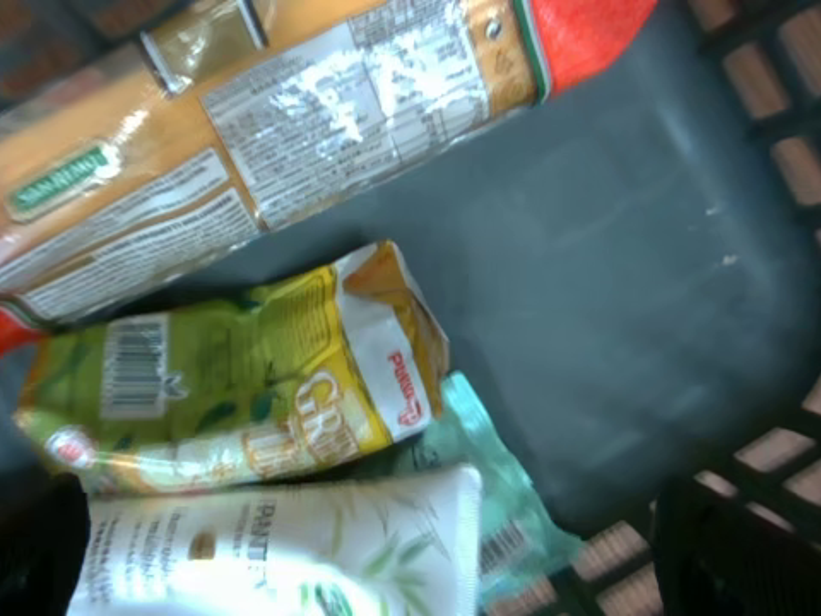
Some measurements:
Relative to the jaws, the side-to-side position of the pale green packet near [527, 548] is 62 mm right.
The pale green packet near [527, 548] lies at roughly 204 mm from the camera.
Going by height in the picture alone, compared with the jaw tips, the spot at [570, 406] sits higher.
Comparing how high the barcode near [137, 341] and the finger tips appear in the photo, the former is higher.
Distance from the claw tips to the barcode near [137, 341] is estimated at 116 mm.
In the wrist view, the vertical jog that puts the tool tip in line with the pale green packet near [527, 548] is 96 mm down.
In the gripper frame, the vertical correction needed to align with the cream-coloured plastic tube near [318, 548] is 61 mm down.
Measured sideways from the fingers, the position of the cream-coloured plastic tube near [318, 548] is 11 mm left.
